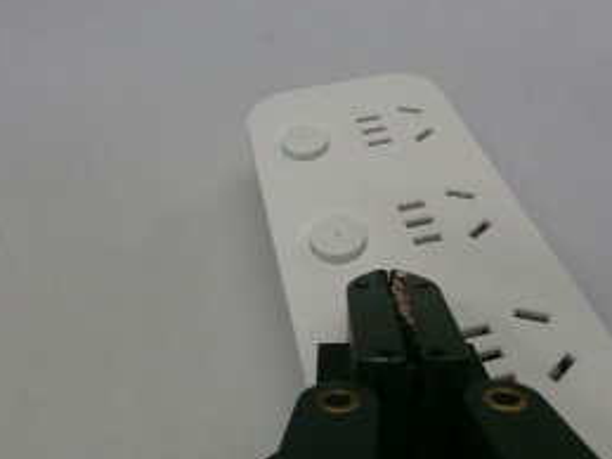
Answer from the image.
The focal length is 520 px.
Q: Tell me how wide the round button located at <339, 240> is. Give it in cm.
A: 1.4
Q: distance camera the power strip located at <391, 197>
Give it in cm.
A: 14.1
